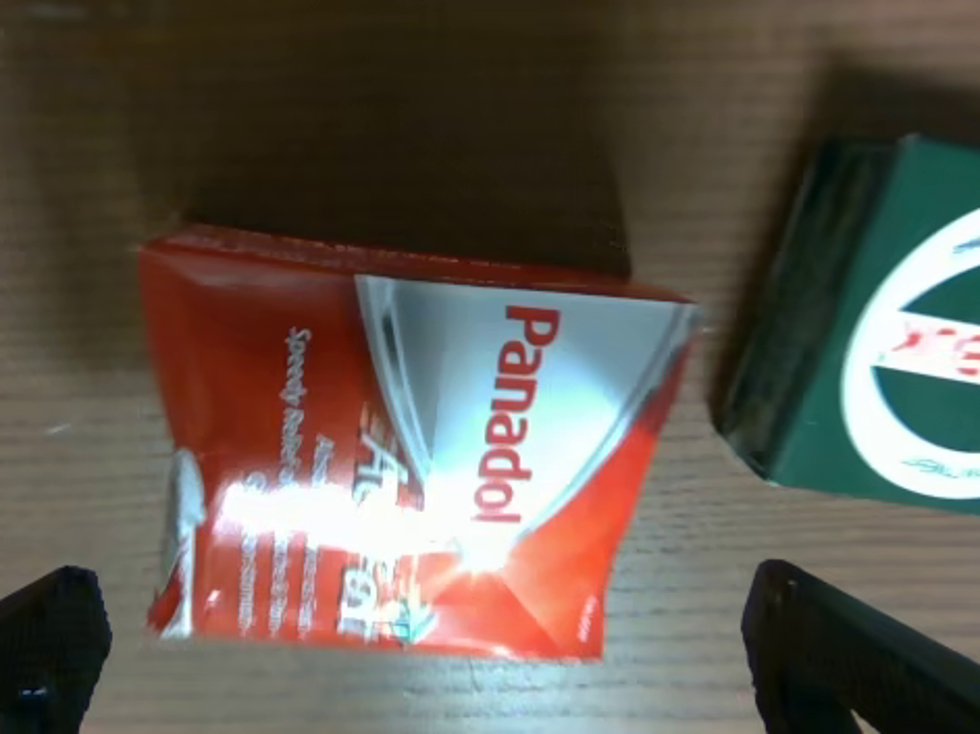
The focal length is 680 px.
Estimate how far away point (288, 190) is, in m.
0.124
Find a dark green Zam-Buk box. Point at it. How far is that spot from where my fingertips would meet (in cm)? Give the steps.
Where the fingertips would meet: pixel (401, 600), depth ≈ 9.5 cm
Dark green Zam-Buk box: pixel (895, 404), depth ≈ 11.9 cm
Forward = object depth − fingertip depth = 11.9 − 9.5 = 2.4 cm
Right of the fingertips ≈ 8.7 cm
Down from the fingertips ≈ -2.6 cm
Distance = √(forward² + right² + down²) = √(2.4² + 8.7² + (-2.6)²) = 9.4 cm
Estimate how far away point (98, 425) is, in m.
0.137
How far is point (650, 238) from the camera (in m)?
0.131
